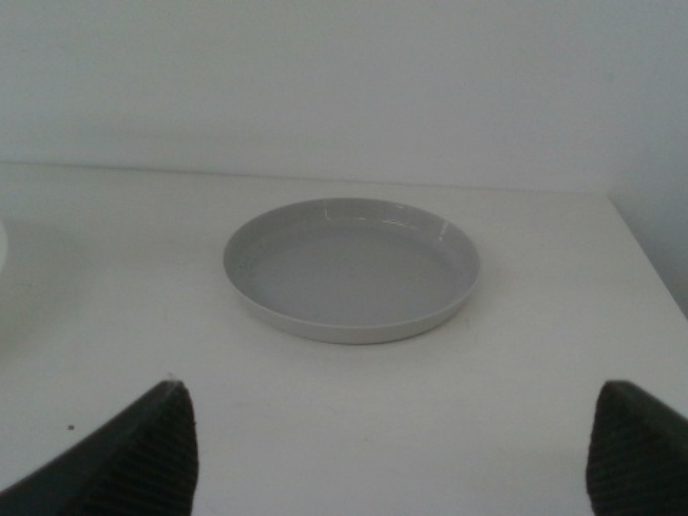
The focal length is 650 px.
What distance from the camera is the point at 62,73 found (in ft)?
1.960

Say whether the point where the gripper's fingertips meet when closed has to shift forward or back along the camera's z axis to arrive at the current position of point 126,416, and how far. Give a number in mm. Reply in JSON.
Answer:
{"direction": "back", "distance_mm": 19}

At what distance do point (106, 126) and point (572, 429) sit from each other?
49.1 cm

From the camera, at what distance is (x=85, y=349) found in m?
0.392

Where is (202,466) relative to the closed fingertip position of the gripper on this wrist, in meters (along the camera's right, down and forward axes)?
(-0.077, 0.068, 0.196)

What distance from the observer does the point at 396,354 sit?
397 millimetres

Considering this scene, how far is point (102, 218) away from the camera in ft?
1.791

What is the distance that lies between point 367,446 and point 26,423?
17.6cm

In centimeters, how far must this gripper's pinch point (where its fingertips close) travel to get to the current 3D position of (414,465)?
21.6

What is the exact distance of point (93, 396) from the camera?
356mm

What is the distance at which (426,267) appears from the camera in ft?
1.587

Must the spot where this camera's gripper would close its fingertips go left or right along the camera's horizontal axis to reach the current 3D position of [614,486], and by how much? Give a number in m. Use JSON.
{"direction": "right", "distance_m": 0.037}

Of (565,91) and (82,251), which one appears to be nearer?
(82,251)

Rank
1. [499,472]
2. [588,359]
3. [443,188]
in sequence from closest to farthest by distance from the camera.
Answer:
[499,472], [588,359], [443,188]

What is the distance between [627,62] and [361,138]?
0.240 m

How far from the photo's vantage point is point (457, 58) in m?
0.567

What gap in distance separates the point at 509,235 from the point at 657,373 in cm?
18.4

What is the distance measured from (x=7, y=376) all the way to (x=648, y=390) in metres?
0.366

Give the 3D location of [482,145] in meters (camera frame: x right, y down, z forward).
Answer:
(0.129, -0.105, 0.604)

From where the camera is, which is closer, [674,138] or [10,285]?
[10,285]

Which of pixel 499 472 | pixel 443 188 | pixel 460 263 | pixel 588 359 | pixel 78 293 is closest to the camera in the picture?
pixel 499 472

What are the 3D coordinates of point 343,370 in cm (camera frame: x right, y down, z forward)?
(0.0, 6.7, 38.2)

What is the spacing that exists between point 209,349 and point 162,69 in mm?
308

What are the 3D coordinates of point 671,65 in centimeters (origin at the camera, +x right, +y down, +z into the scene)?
(28.3, -16.6, 56.0)

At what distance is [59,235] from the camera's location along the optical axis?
0.517m

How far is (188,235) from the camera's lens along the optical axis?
0.525 m

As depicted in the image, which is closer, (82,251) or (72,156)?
(82,251)
